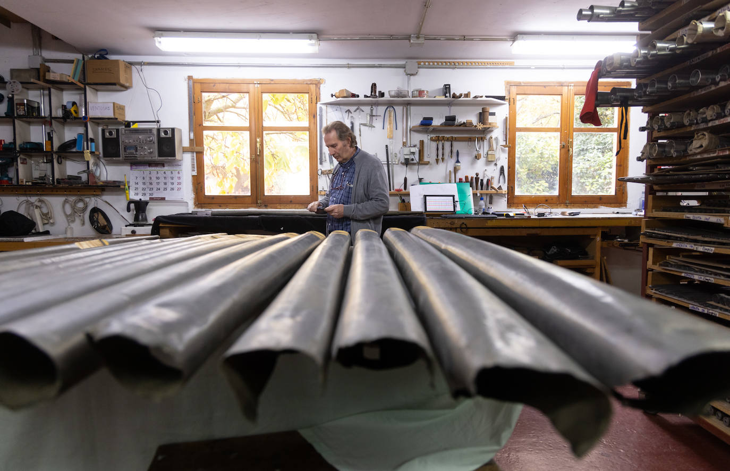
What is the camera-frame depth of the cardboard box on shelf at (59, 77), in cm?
438.5
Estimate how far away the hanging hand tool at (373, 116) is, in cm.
494.9
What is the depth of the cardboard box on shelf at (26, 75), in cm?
455.1
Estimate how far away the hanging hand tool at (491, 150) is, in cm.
494.5
